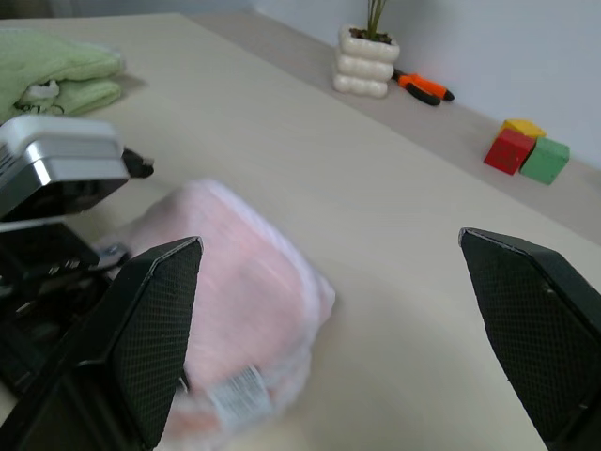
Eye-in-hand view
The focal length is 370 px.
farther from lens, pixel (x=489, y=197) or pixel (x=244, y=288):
pixel (x=489, y=197)
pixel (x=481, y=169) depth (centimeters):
45.9
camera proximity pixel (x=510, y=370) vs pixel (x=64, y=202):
pixel (x=510, y=370)
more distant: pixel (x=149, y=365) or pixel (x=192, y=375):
pixel (x=192, y=375)
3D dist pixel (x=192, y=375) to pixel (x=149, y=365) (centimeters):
12.8
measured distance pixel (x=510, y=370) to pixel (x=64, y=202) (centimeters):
16.7
